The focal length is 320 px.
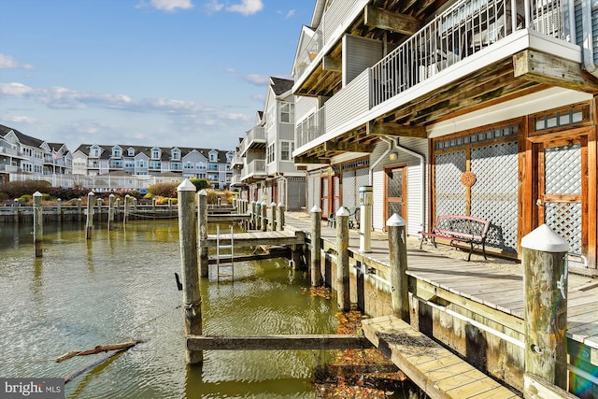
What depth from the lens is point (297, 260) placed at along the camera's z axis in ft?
36.5

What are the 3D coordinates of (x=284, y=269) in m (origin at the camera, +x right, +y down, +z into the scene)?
(-0.55, 2.64, 12.03)

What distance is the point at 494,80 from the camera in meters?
5.75

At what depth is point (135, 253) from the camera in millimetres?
15492

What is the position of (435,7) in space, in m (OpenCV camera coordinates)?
(3.62, -5.07, 8.44)

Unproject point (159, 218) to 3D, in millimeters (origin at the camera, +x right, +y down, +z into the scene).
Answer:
(-14011, 1874, 31984)

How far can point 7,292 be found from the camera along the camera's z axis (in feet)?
31.0

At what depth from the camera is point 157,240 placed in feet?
64.2

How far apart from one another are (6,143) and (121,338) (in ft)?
219

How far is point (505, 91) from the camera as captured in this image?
609cm

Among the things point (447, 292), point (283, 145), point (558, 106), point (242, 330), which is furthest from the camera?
point (283, 145)

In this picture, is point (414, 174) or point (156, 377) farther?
point (414, 174)

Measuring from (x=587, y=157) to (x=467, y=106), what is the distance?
2.50 meters

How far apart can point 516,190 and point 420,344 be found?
14.0 ft

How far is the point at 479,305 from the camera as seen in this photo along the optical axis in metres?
4.12

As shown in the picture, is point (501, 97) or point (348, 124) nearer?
point (501, 97)

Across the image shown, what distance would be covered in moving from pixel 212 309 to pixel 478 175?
7219 mm

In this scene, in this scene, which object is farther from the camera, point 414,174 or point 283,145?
point 283,145

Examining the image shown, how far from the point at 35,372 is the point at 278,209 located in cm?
899

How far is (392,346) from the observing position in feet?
13.1

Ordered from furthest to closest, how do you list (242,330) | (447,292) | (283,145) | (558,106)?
1. (283,145)
2. (242,330)
3. (558,106)
4. (447,292)

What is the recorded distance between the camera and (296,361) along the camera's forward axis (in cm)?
540

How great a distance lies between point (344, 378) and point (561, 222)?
4.72 m
